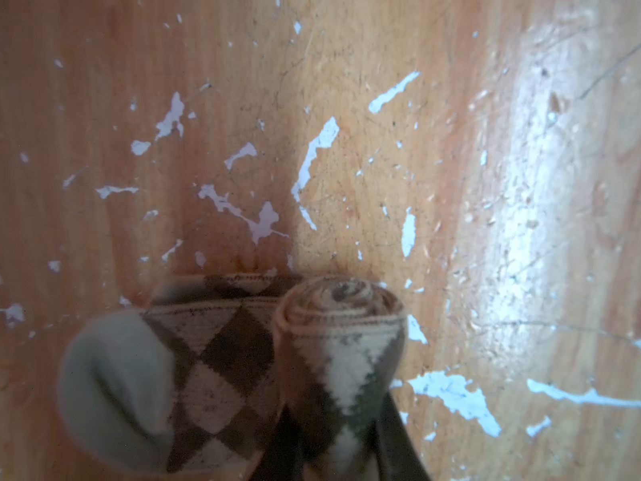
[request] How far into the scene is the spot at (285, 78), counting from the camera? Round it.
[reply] 10 centimeters
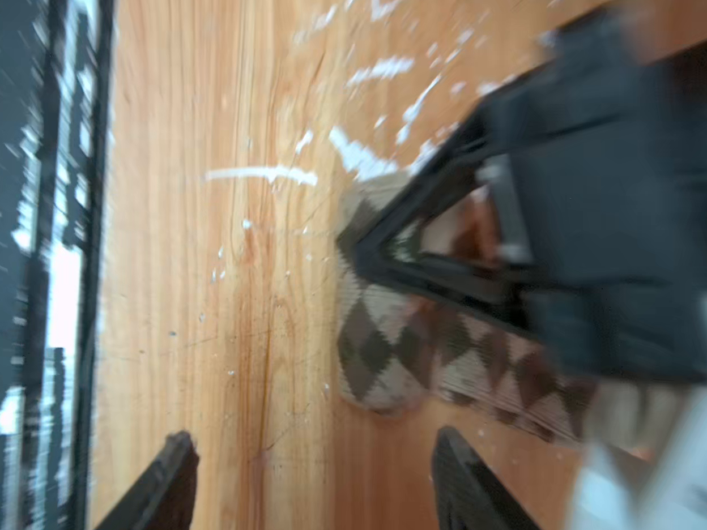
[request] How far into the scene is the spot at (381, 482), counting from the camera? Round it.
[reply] 19 centimeters
